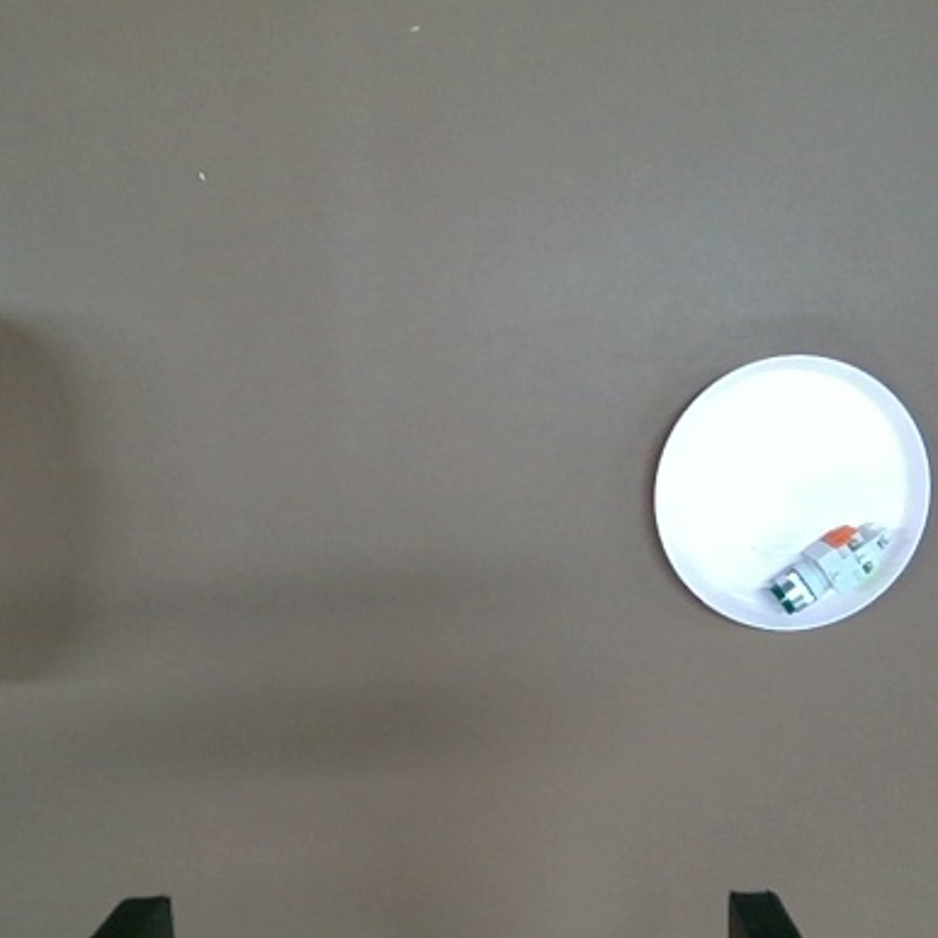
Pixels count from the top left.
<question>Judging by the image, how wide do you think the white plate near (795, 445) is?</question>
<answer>about 0.19 m</answer>
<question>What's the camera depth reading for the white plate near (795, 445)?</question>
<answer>about 0.64 m</answer>
